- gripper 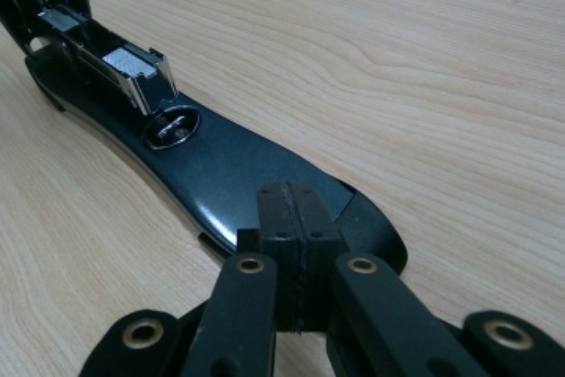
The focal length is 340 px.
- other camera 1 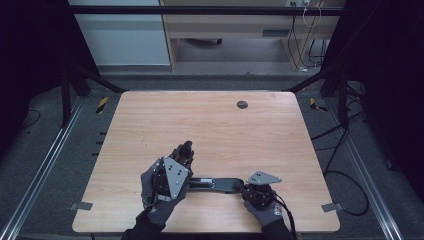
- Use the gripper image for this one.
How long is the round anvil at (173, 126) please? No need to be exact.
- 27 mm.
